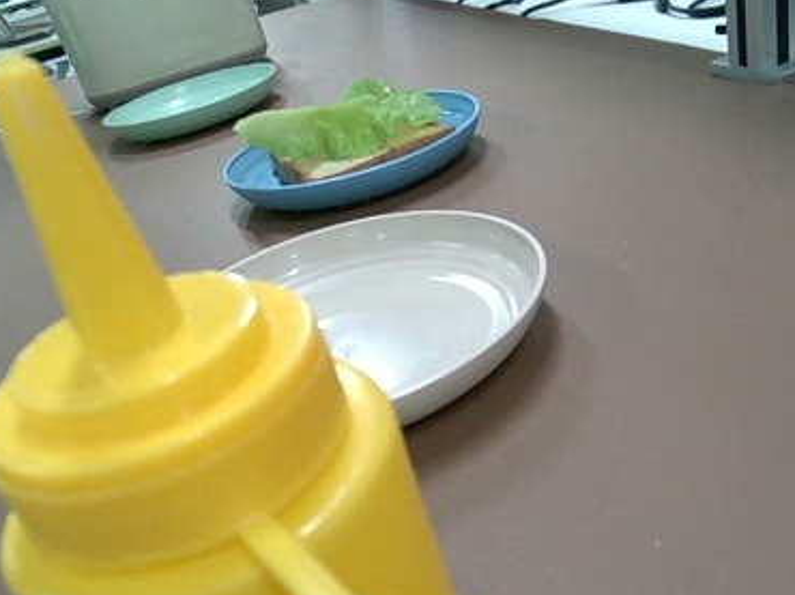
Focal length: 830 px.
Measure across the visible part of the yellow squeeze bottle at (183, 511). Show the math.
True size ≈ 4.6 cm
Opposite edges: (5, 569), (402, 442)
Apparent size = √((402 - 5)² + (569 - 442)²) = 417 px
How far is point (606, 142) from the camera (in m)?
0.565
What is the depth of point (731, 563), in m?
0.244
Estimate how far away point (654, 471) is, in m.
0.285
